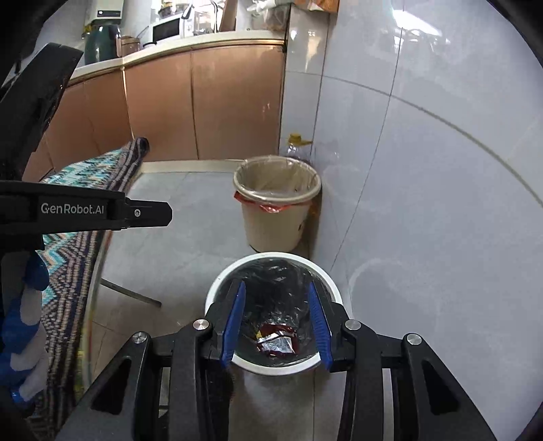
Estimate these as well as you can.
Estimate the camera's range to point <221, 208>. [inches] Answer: approx. 37.4 inches
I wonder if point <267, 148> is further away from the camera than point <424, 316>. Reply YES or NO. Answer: YES
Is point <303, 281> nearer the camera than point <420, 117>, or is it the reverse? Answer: point <420, 117>
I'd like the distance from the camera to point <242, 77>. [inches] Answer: approx. 30.6 inches
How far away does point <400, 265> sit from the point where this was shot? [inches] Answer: approx. 7.9 inches
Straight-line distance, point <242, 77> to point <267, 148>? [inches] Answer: approx. 16.2 inches
